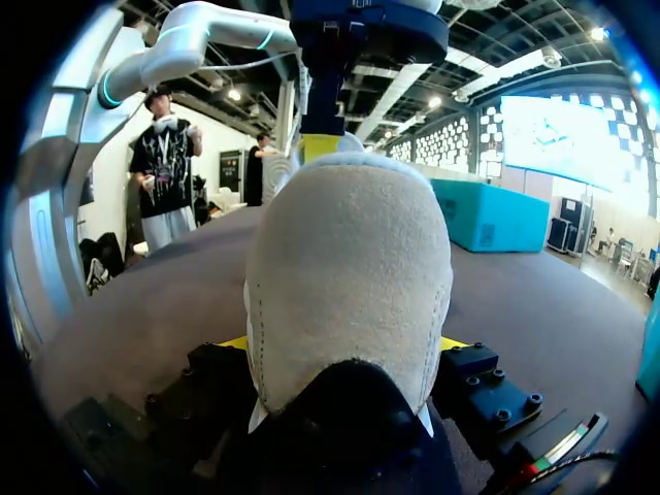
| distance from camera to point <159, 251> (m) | 0.32 |
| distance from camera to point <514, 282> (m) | 0.26 |
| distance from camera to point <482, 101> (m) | 4.20 |
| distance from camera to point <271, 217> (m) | 0.06 |
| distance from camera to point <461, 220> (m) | 0.41 |
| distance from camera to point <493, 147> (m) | 4.45 |
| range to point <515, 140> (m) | 1.14 |
